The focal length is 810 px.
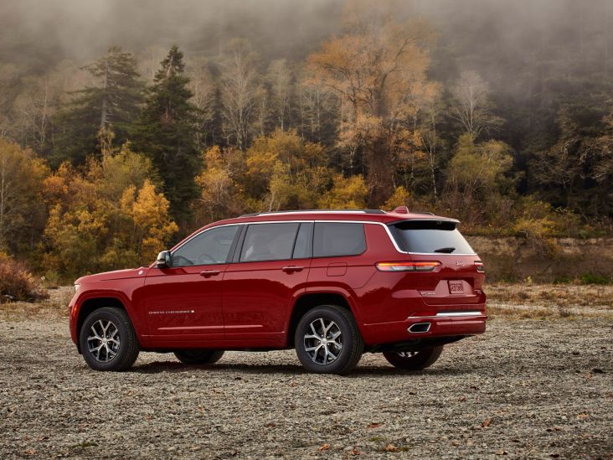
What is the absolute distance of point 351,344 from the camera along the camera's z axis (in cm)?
958

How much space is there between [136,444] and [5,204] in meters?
56.1

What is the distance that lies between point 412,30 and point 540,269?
18743mm

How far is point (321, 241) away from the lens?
10.1 m

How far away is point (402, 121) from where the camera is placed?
262 feet

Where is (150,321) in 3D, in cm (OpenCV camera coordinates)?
(-212, 124, 1093)

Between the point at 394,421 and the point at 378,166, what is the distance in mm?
51832

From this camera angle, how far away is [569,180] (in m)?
73.3

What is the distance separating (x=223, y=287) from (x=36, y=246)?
2036 inches

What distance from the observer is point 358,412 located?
24.2ft

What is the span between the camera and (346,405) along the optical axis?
7.73 meters

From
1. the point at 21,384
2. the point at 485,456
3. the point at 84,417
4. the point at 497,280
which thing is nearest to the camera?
the point at 485,456

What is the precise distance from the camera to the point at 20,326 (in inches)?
777

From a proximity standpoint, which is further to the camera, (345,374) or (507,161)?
(507,161)

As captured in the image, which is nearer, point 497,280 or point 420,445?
point 420,445

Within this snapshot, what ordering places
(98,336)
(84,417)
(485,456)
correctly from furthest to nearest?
(98,336)
(84,417)
(485,456)

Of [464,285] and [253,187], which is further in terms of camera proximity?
[253,187]

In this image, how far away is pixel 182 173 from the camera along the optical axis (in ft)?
208

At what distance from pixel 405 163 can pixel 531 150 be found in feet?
67.4

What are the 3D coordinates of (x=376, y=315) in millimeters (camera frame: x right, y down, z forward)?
(818, 999, 9480)

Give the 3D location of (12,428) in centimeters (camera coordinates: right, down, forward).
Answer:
(-249, 168, 680)

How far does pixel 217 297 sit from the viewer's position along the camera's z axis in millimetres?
10502

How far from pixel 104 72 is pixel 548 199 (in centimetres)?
4400
